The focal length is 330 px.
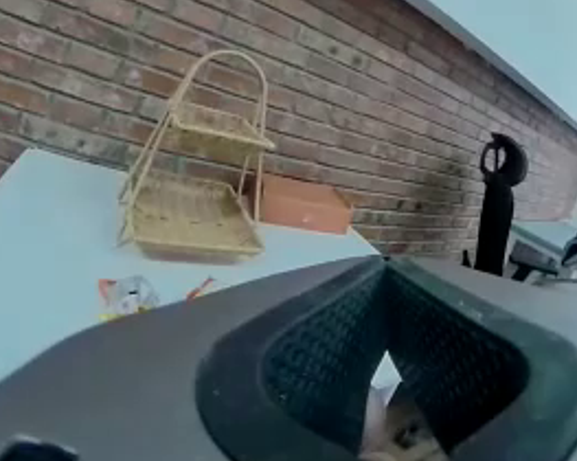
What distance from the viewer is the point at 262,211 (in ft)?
2.587

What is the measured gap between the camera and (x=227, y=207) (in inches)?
28.95

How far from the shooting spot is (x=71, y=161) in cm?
70.4

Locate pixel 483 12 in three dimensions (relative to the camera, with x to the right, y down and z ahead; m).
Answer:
(0.593, -0.646, 0.738)

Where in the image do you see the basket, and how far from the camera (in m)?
(198,181), 0.738 m

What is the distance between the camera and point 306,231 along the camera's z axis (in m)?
0.833

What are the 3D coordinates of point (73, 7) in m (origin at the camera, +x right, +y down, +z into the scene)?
(-0.478, -0.403, 0.553)

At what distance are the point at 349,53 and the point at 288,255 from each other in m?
0.565

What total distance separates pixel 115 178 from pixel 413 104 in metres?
0.887

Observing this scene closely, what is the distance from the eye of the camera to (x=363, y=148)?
3.255 feet

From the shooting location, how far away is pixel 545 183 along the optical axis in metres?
1.690

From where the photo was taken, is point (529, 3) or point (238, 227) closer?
point (238, 227)

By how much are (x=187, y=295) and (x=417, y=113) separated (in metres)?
0.899

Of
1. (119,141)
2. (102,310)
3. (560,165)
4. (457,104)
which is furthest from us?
(560,165)

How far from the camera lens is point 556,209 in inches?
76.52

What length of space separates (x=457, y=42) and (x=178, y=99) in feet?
3.217

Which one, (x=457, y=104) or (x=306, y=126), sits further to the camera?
(x=457, y=104)

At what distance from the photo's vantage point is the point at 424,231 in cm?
131.7
